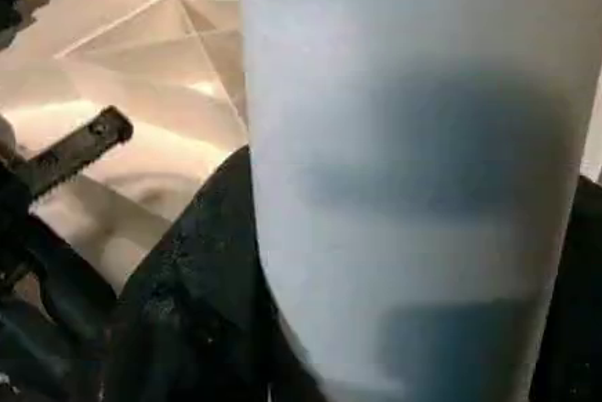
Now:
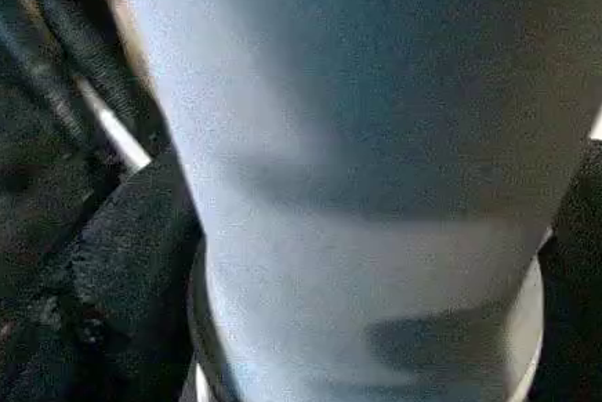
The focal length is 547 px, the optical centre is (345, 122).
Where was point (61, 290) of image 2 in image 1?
on the gripper
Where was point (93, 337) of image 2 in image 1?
on the gripper
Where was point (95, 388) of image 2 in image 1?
on the gripper
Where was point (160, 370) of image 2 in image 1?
on the gripper
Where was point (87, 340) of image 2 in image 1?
on the gripper
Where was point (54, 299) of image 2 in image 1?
on the gripper
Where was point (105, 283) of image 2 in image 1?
on the gripper
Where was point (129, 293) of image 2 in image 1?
on the gripper
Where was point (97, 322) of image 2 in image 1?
on the gripper
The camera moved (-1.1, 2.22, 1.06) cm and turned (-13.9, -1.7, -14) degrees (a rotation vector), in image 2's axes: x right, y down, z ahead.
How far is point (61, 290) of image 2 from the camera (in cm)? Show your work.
Match in image 1: it moves with the camera, so can't triangulate
Depth ~ 6.4 cm
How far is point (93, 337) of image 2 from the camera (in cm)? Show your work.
Match in image 1: it moves with the camera, so can't triangulate
Depth ~ 6.2 cm
